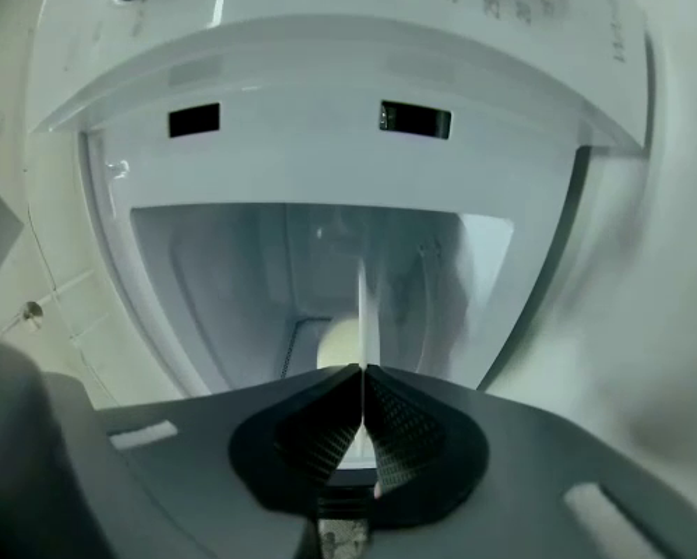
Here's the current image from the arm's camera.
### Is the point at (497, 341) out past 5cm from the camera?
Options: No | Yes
Yes

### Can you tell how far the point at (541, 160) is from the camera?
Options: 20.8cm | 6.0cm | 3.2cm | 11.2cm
6.0cm

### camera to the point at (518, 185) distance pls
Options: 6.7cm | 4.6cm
6.7cm

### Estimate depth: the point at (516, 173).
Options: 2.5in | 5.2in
2.5in

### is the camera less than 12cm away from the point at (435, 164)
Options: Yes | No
Yes

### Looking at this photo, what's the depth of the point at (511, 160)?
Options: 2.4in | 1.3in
2.4in

